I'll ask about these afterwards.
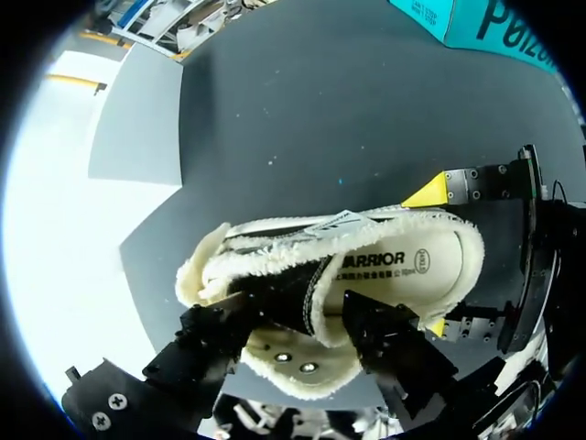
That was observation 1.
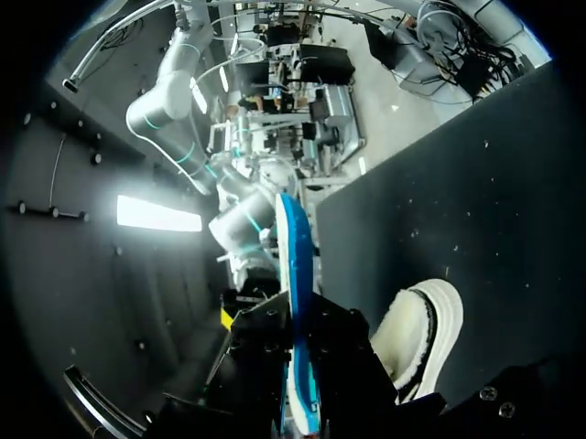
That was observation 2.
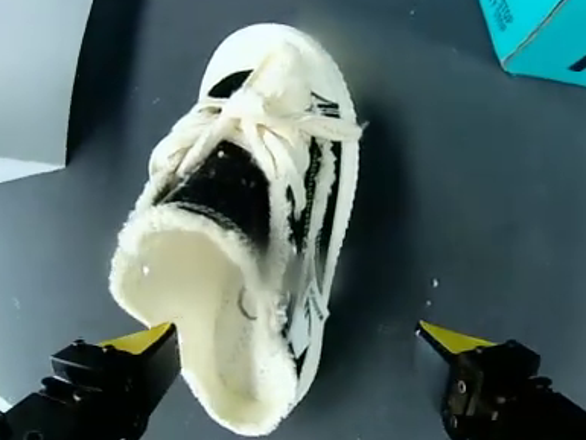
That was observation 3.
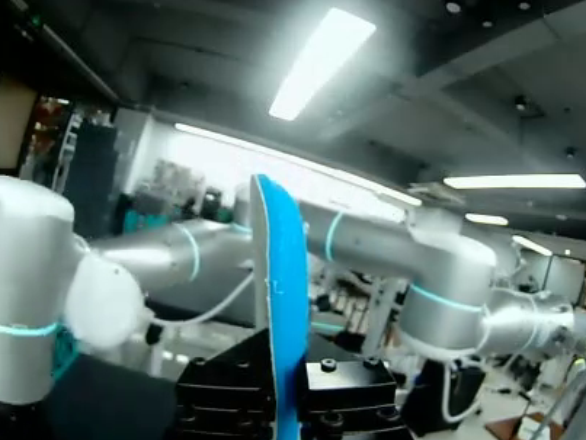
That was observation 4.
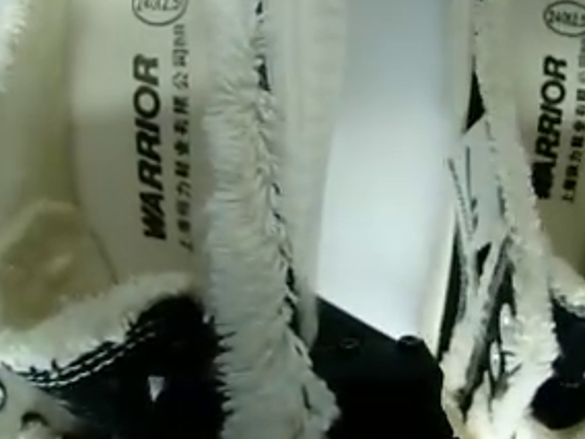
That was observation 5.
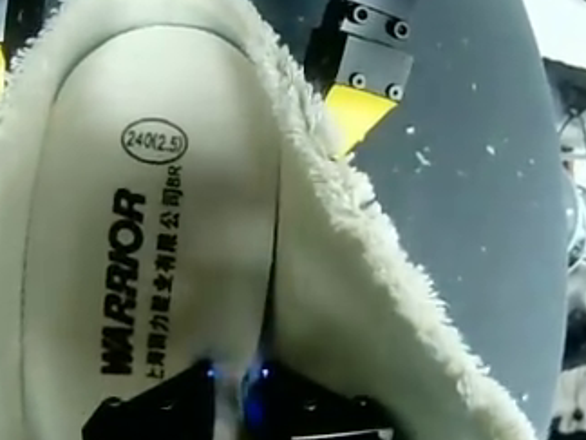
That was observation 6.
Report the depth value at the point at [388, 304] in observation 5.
20.6 cm.
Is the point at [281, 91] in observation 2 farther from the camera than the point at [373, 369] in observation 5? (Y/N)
Y.
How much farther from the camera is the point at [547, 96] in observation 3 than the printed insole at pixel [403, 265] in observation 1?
5.5 cm.
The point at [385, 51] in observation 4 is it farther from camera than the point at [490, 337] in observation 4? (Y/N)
Y.
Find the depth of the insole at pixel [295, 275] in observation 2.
9.6 cm.
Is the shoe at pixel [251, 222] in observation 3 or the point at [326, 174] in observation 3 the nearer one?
The shoe at pixel [251, 222] in observation 3.
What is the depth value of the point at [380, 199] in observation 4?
642.4 cm.
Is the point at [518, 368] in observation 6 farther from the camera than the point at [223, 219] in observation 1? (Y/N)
N.
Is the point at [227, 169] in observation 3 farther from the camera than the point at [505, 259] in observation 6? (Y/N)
N.
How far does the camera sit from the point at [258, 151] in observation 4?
612.8 cm.
